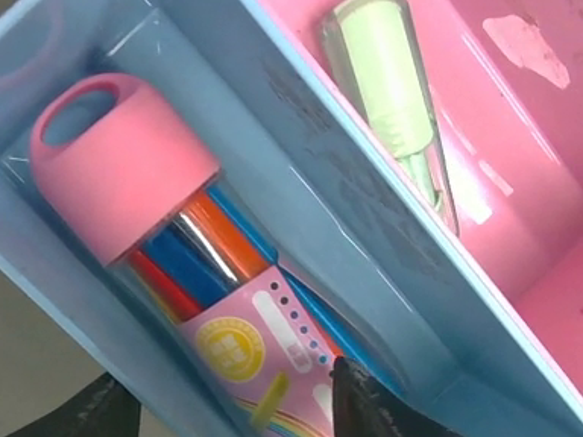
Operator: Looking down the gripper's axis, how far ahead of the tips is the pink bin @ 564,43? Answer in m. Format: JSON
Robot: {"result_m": 0.077}
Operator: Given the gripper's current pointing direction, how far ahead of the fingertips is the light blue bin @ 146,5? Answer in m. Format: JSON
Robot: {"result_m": 0.090}
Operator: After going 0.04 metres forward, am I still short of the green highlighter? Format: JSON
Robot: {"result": true}
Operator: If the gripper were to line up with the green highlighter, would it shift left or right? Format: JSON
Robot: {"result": "right"}
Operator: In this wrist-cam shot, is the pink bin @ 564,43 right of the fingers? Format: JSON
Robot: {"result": true}
